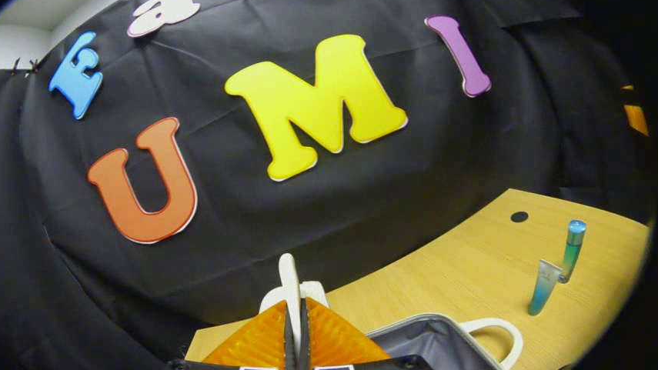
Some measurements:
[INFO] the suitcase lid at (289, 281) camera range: 126 millimetres
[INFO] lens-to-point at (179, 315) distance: 454 millimetres
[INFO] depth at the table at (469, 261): 460 millimetres
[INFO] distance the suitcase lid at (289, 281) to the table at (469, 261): 497 millimetres
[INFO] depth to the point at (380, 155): 511 millimetres
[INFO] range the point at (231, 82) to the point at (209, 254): 420 millimetres
